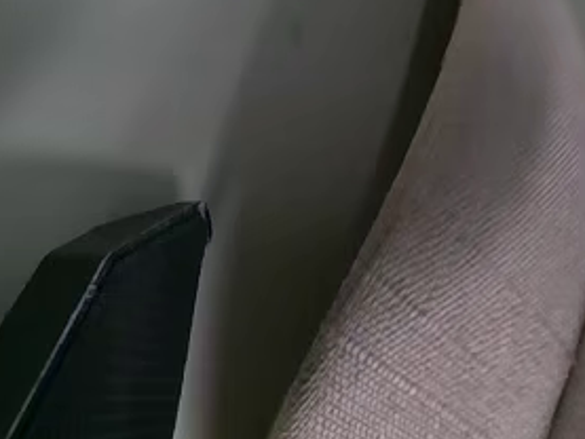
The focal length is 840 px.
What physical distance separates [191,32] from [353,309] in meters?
0.041

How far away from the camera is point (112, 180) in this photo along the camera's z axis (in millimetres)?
100

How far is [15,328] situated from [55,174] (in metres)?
0.029

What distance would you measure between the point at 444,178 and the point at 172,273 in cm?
4.4

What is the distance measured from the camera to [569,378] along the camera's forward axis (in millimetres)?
129

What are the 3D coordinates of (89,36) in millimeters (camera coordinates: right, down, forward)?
(-23, -21, 97)

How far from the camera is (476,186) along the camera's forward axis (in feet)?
0.382

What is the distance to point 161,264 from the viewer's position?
85 millimetres

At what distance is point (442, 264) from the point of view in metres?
0.109

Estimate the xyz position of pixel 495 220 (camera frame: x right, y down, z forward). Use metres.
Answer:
(0.029, 0.000, 0.117)

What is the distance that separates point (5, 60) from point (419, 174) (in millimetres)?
54

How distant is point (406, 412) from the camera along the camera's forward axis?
0.344 ft

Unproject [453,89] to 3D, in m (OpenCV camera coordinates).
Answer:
(0.024, -0.019, 0.121)

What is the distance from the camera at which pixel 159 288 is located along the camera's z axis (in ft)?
0.278

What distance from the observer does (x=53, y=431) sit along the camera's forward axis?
0.065 metres

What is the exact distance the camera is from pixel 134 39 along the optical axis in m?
0.102
